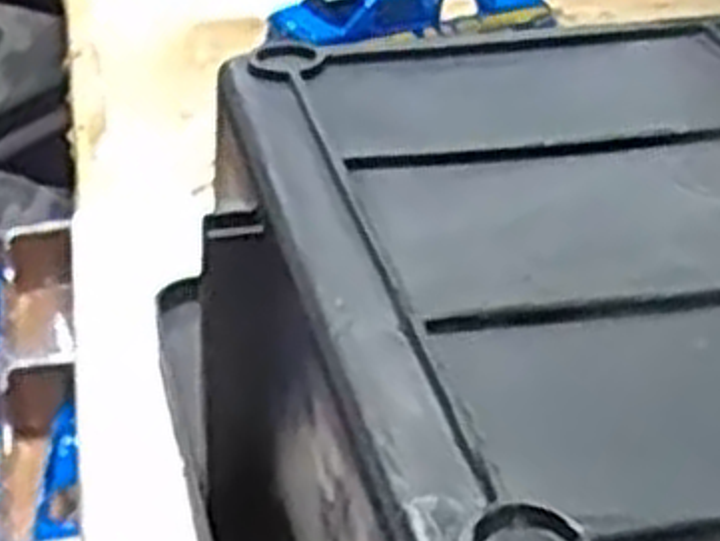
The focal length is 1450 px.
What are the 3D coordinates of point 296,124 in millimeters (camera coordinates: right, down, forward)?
(-15, -35, 348)

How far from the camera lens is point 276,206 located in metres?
0.32

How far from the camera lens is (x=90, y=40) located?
2.178 feet

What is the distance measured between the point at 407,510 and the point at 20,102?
103.2 cm

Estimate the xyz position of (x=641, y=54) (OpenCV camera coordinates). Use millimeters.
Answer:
(76, -58, 386)

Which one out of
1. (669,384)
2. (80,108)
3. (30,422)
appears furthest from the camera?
(30,422)

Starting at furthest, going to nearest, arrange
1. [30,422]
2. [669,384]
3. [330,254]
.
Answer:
[30,422] → [330,254] → [669,384]

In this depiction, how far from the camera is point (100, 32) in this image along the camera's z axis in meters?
0.67

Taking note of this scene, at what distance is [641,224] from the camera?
312 millimetres

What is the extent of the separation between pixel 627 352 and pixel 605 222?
0.156 ft

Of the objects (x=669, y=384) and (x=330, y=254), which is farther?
(x=330, y=254)

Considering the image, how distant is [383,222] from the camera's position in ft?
1.01

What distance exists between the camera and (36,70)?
1.22 metres

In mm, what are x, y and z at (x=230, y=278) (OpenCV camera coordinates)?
(-29, 2, 330)

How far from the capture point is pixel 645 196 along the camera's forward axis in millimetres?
322

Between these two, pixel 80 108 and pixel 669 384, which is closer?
pixel 669 384

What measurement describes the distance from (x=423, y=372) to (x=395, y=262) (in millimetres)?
38

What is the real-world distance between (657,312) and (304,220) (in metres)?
0.08

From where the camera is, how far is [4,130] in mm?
1196

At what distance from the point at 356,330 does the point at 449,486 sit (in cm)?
5.0

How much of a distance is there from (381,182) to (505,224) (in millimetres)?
32

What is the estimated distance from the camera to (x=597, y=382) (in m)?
0.26
